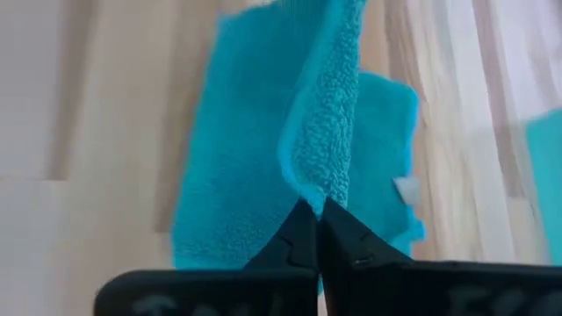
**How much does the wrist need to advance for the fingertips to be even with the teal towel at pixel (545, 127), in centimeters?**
19.2 centimeters

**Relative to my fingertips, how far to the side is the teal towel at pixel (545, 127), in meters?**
0.265 meters to the right

